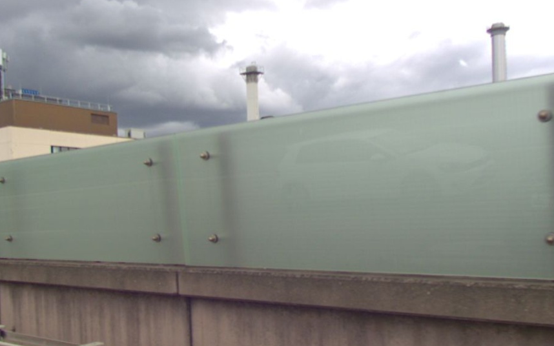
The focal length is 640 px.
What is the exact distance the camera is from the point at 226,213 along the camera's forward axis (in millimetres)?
4755

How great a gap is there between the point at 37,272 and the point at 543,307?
15.0ft

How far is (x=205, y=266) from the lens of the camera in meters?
4.72

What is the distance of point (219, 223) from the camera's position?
15.6ft

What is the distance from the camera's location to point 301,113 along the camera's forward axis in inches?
166

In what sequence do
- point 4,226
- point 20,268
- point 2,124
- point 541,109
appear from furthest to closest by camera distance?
point 2,124 → point 4,226 → point 20,268 → point 541,109

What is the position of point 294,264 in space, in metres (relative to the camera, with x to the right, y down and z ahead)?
(0.11, 0.61, 4.42)

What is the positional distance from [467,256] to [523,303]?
1.40ft

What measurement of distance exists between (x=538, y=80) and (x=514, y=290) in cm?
105

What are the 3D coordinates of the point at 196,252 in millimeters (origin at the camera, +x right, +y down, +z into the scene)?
(-625, 591, 4891)

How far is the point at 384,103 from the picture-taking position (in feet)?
12.7

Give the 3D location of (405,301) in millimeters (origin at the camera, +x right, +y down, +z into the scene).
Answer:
(719, 709, 3663)

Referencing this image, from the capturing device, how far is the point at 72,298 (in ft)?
19.2

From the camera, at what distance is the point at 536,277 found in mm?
3353

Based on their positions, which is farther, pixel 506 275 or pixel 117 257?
pixel 117 257

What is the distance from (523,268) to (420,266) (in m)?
0.57

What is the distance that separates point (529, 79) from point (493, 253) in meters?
0.90

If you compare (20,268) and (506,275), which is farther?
(20,268)

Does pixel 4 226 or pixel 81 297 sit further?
pixel 4 226

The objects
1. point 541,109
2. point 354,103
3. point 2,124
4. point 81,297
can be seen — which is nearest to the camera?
point 541,109

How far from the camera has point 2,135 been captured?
243ft

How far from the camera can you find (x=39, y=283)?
608 centimetres

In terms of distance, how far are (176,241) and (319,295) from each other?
1.63 m
